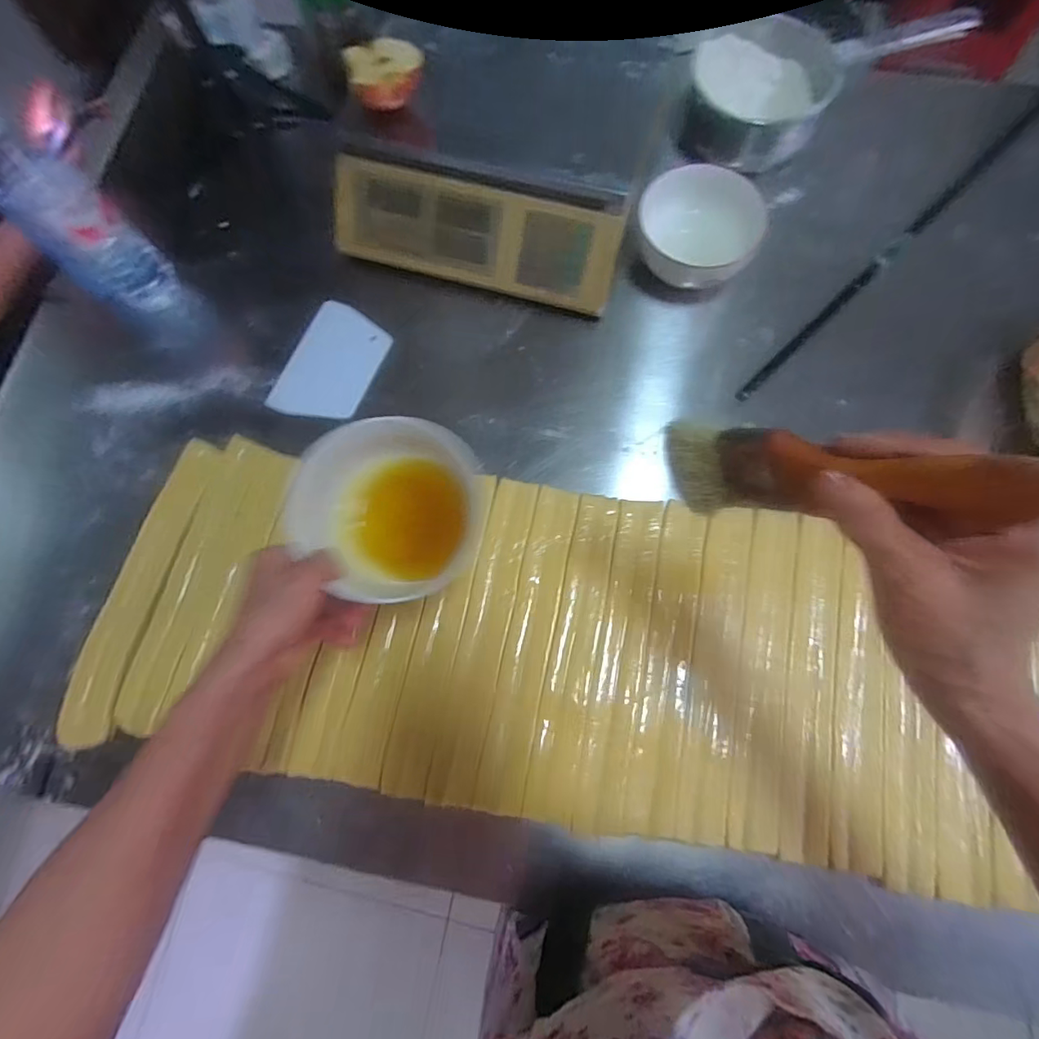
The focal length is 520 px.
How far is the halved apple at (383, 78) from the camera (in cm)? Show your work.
Endpoints: (342, 58), (424, 58)
True span ≈ 8.5 cm
Span in the image = 424 - 342 = 82 px
Distance = focal length × true span / span in the image = 520 × 8.5 / 82 = 53.9 cm
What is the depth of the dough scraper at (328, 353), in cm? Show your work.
Endpoints: (349, 305), (286, 415)
True span ≈ 14.8 cm
Span in the image = √((349 - 286)² + (415 - 305)²) = 127 px
Distance = focal length × true span / span in the image = 520 × 14.8 / 127 = 60.6 cm
